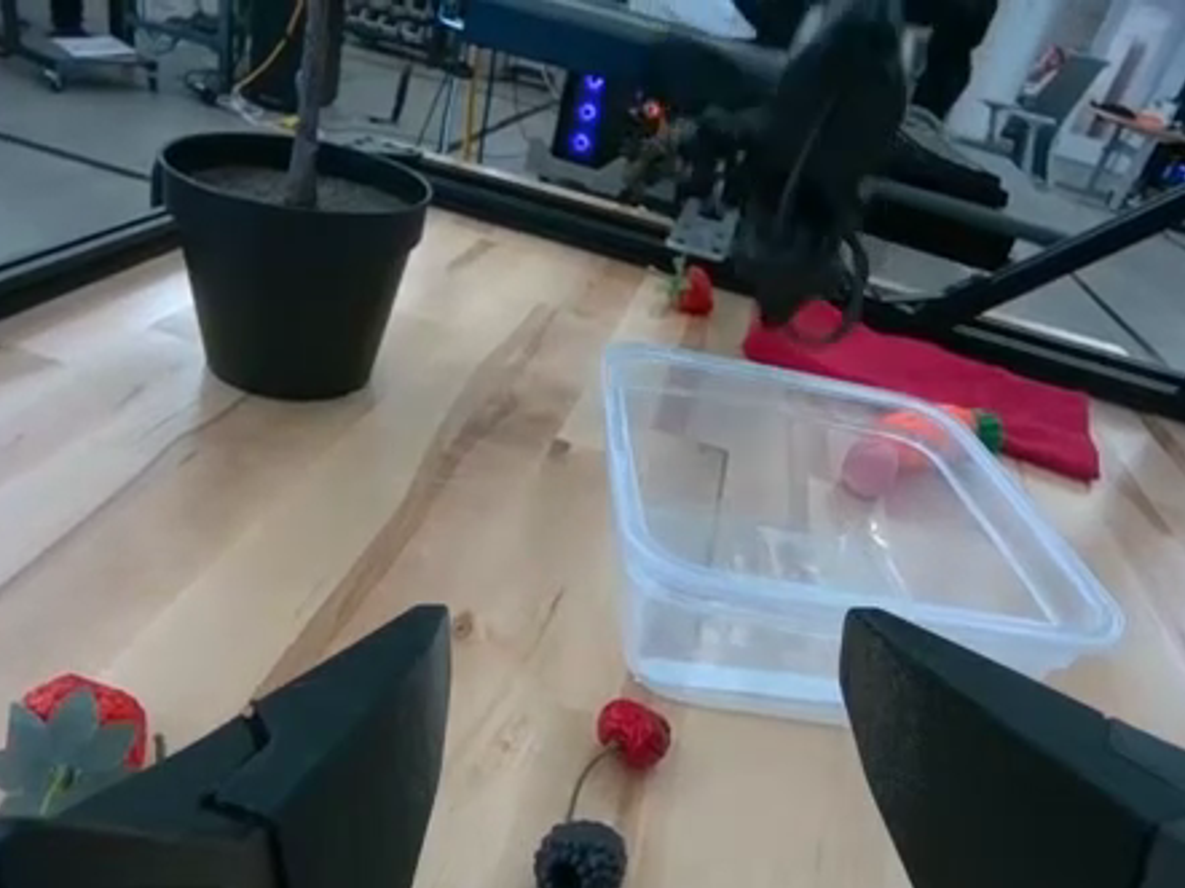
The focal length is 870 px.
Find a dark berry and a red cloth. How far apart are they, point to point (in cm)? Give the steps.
Dark berry: at (583, 857), depth ≈ 22.7 cm
Red cloth: at (899, 363), depth ≈ 64.4 cm
Offset across the image ≈ 30.8 cm
Depth offset = 64.4 − 22.7 = 41.7 cm
Straight-line distance = √(offset across the image² + depth offset²) = √(30.8² + 41.7²) = 51.8 cm
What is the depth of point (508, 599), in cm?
33.1
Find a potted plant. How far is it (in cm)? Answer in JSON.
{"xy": [298, 213], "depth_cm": 35.3}
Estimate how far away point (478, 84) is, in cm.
276.6
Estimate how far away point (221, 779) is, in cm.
6.3
